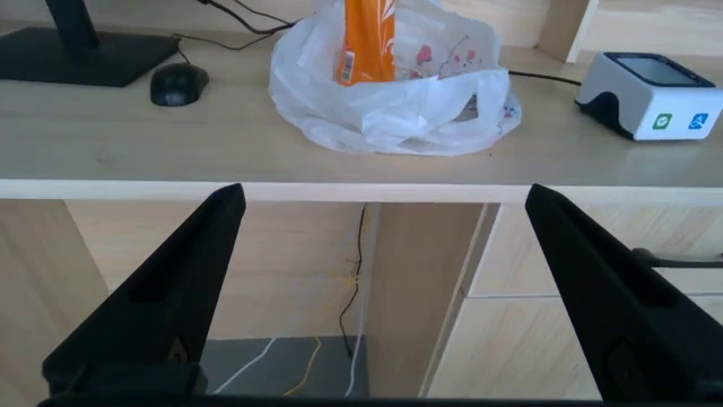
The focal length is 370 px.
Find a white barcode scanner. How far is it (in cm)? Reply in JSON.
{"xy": [646, 96], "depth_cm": 39.3}
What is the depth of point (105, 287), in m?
1.019
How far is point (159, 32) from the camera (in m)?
0.649
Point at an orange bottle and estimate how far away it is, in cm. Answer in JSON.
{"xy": [367, 52], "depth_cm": 41.8}
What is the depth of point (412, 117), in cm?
26.4
